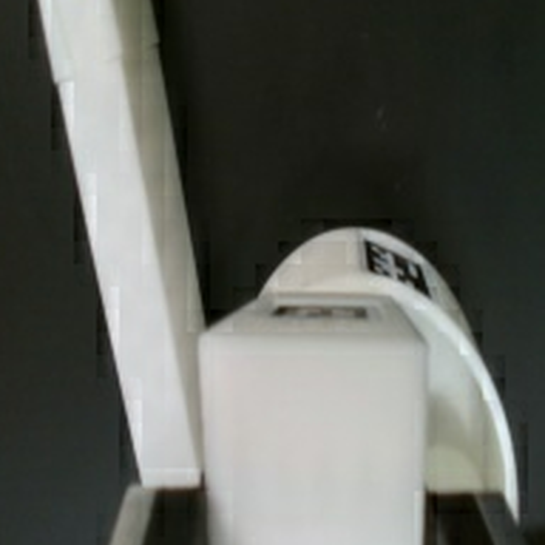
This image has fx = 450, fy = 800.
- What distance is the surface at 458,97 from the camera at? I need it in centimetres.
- Roughly 14.9 cm.
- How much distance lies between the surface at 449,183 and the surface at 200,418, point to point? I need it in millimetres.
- 98 mm or so.
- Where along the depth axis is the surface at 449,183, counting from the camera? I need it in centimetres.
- The depth is 15.4 cm.
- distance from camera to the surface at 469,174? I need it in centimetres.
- That's 15.2 cm.
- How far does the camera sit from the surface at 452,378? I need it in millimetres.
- Around 155 mm.
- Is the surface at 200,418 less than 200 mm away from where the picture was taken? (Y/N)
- Y
